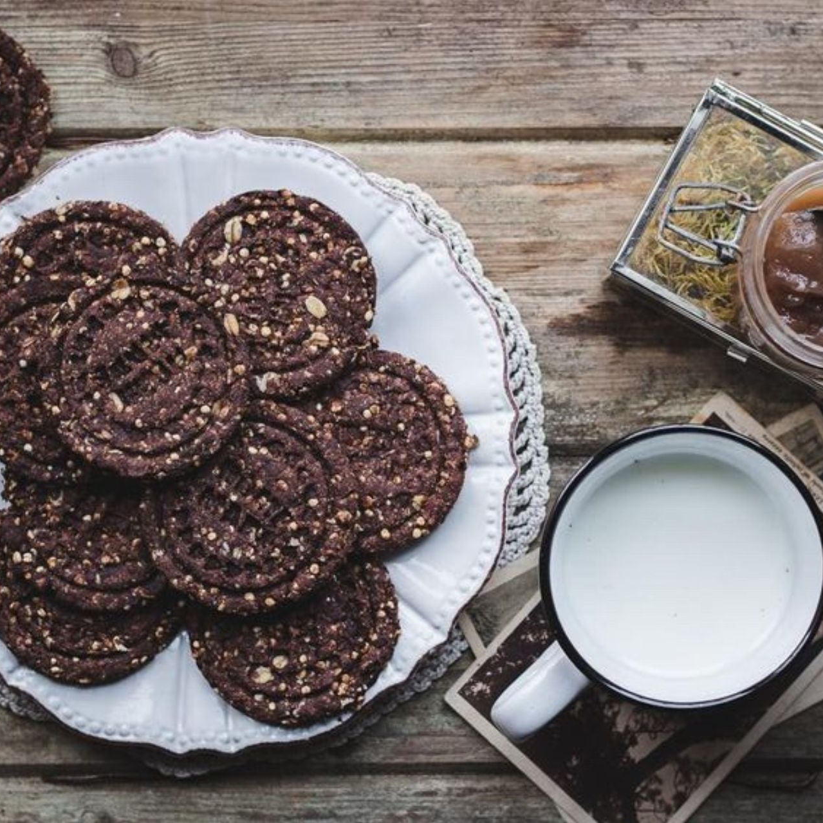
How far is the white enamel mug from me, looking through this camera, in mm? Leave out the unit. 588
Measure the white ceramic plate at column 404, row 327 to the grey crocheted doily at column 514, row 520, straight line. Answer in mm. Leave out the unit. 76
Between the white enamel mug at column 672, row 576 and the spot at pixel column 152, row 31, how far is it, in mm? Leave out the unit. 261
Please tell me the depth of the grey crocheted doily as seen from the camera. Answer in mm. Leave out the unit. 604
For the log: distance between the glass jar at column 777, row 325 and the spot at pixel column 154, row 466, in mm? Leave out the unit. 201
Work out how far the spot at pixel column 520, row 566 is from the camera's viewpoint. Answer in mm. Leave out the unit. 616
Report the point-to-point distance between the spot at pixel column 503, row 283 and the spot at pixel column 520, row 566. Answer in mm. Leave out the unit. 99
Work out how far the glass jar is from the camera's viewpoint. Answer in mm. Leave out the unit. 564
